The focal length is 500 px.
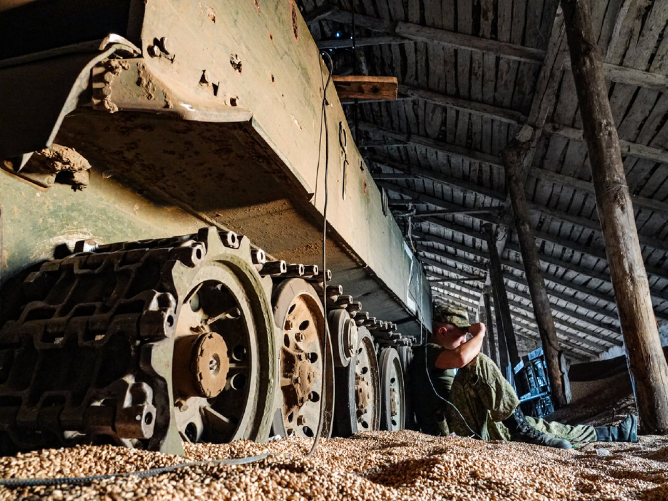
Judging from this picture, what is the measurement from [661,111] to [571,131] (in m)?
1.15

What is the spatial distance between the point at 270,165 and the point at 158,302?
95cm

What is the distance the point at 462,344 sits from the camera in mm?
5017

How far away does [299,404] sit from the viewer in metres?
2.89

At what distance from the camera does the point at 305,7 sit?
7.24 meters

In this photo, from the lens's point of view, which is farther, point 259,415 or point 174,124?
point 259,415

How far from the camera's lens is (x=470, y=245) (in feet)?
45.4

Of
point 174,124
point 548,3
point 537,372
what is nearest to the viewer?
point 174,124

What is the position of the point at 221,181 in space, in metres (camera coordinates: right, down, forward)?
(-0.53, -0.32, 2.33)

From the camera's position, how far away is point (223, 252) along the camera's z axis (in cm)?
205

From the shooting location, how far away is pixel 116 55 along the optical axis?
151cm

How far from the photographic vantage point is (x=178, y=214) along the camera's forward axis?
258 cm

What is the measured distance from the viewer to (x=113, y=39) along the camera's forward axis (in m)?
1.49

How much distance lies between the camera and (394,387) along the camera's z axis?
203 inches

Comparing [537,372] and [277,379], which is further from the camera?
[537,372]

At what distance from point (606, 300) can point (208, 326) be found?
1165 cm

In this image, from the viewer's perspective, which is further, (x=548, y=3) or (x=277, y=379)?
(x=548, y=3)

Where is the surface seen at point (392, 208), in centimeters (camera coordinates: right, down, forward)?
(148, -108, 1278)

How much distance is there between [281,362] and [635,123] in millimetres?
6396

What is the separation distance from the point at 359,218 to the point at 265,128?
204 cm

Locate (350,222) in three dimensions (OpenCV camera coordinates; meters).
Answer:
(0.13, -0.22, 3.90)

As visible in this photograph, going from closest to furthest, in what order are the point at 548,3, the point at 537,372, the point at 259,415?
1. the point at 259,415
2. the point at 548,3
3. the point at 537,372

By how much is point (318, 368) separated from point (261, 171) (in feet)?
4.98
